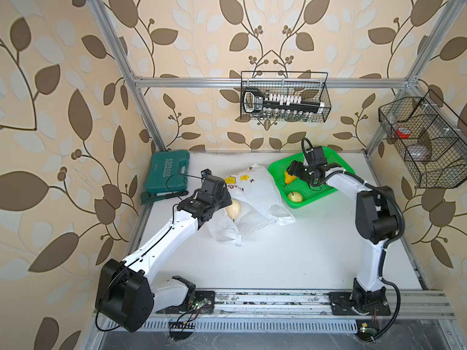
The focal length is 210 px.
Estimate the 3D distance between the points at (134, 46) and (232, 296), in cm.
102.9
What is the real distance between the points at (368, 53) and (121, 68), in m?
0.999
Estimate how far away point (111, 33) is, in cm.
79.1
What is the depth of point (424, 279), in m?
0.853
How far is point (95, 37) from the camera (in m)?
0.762
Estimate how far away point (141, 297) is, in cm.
40.4
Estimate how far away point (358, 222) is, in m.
0.585
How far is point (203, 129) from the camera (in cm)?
115.7
